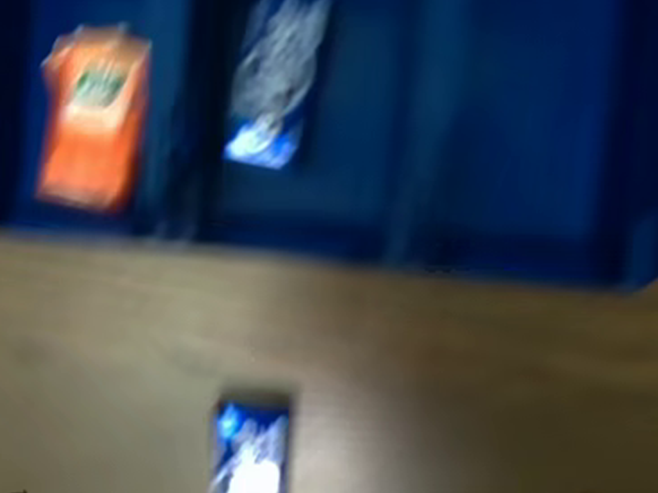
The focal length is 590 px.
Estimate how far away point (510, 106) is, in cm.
27.7
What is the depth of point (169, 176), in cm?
24.8
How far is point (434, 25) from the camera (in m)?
0.262
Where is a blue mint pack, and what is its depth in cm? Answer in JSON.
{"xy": [275, 77], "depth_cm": 26.1}
